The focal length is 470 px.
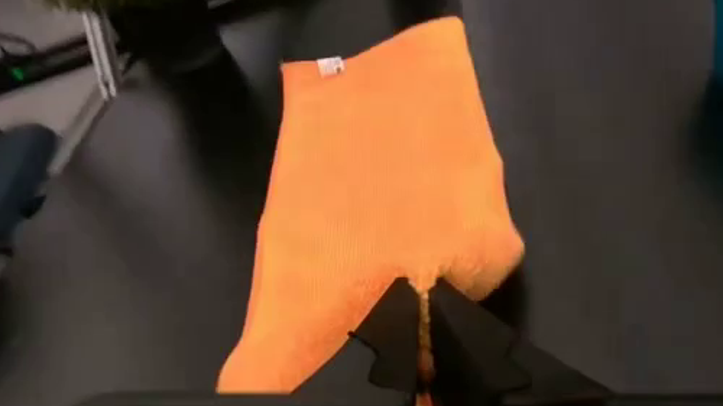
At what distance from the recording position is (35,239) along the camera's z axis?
0.382m

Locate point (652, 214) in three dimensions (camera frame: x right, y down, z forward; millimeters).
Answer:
(142, 6, 222)

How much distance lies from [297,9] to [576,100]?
0.350 meters

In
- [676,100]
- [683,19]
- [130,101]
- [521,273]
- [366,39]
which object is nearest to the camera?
[521,273]

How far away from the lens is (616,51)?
0.311 metres

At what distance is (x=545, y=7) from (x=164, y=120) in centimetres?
35.4

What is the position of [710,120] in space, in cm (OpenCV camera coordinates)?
(19.0, -4.5, 24.8)

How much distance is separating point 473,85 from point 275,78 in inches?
7.79

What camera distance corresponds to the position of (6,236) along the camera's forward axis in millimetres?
1228

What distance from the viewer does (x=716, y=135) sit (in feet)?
0.789

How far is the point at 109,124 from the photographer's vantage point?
485 mm

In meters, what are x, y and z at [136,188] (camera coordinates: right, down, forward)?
(-0.184, -0.011, 0.386)

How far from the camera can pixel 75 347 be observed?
0.285 m

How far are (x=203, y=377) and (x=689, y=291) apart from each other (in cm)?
23.3

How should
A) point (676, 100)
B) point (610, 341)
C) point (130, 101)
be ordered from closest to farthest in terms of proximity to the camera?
point (610, 341) → point (676, 100) → point (130, 101)

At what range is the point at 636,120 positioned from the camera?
26.5 centimetres

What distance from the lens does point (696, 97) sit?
262 mm

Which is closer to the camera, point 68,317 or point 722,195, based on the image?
point 722,195

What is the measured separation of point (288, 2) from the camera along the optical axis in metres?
0.550

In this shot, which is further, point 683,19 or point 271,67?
point 271,67

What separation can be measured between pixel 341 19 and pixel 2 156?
136.0 centimetres

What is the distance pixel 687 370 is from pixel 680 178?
103 millimetres
